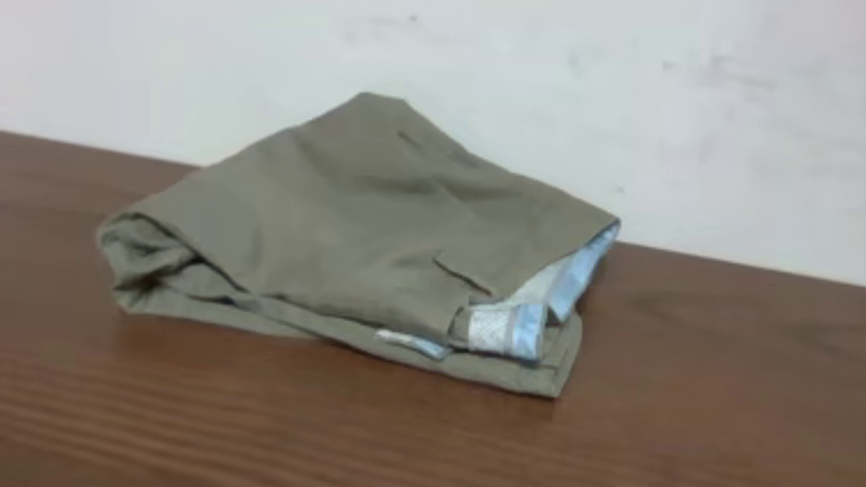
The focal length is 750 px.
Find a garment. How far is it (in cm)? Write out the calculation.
Position in the image: (352, 236)
Endpoints: (175, 187), (591, 273)
Size in pixels = sqrt((591 - 175)^2 + (273 - 187)^2) = 425 px
Actual size ≈ 26.1 cm
Distance from the camera = focal length * actual size / size in pixels = 750 * 26.1 / 425 = 46.1 cm
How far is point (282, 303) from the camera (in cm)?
43.1
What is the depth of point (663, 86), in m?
0.546
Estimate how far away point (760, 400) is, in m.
0.443
